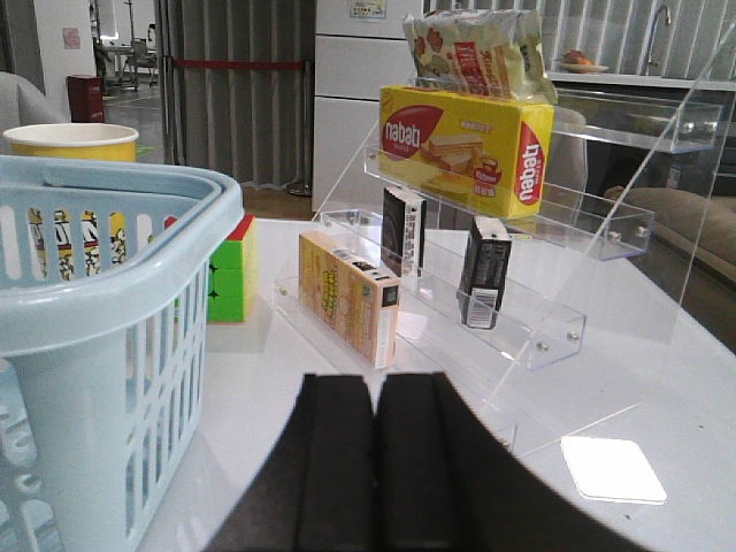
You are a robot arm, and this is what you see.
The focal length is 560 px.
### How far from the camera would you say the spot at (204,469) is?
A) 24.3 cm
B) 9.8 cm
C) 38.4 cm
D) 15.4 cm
C

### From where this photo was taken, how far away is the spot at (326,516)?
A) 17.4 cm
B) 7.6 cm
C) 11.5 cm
B

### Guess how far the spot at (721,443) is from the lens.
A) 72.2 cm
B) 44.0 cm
B

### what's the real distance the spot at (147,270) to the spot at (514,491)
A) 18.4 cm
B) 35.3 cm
A

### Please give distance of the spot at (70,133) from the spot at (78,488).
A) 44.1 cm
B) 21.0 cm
A

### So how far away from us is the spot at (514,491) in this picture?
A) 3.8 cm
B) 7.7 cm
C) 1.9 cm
B

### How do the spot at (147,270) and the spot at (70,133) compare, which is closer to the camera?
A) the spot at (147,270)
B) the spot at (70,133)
A

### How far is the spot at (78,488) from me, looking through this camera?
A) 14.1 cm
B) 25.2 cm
B

